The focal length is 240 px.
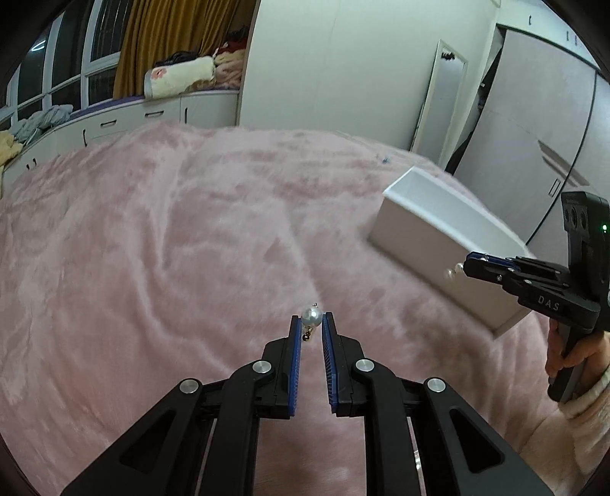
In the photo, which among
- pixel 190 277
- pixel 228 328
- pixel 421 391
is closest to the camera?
pixel 421 391

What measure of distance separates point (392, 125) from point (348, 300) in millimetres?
1546

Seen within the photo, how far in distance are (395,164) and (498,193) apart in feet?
4.566

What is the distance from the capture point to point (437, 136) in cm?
144.4

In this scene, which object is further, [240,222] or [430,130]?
[430,130]

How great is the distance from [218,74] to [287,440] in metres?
1.628

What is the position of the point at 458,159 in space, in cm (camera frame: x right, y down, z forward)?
(131.7, -90.4, 158.6)

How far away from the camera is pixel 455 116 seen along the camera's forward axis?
1.344m

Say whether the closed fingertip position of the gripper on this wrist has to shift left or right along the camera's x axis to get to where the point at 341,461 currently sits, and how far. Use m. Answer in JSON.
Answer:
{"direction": "right", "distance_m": 0.029}

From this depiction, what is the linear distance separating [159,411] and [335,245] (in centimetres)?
30.2

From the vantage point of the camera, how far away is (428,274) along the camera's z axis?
330 millimetres

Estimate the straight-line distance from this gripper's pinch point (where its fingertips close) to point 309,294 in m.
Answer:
0.131

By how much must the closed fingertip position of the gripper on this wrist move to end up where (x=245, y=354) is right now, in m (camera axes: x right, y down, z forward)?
(-0.052, 0.043, 0.053)

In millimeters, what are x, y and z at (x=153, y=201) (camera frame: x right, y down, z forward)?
(-217, -86, 270)

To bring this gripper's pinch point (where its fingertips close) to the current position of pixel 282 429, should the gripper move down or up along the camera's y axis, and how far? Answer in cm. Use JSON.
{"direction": "down", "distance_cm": 9.6}

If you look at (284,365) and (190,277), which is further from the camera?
(190,277)

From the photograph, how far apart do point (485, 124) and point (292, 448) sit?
221.8 centimetres

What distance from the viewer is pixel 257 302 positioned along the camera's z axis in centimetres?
22.4

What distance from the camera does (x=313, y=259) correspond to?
0.303m

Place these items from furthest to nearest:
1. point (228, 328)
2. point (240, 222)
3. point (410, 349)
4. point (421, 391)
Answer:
point (240, 222), point (410, 349), point (228, 328), point (421, 391)

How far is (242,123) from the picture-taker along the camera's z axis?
1.030 meters

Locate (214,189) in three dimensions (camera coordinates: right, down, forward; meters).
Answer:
(-0.146, -0.114, 0.333)

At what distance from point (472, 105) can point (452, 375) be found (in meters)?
2.175

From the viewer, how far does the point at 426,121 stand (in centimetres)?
131.2

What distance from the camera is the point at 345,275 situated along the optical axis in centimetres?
29.5

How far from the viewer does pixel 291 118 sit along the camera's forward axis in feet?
3.596

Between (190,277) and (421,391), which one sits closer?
(421,391)
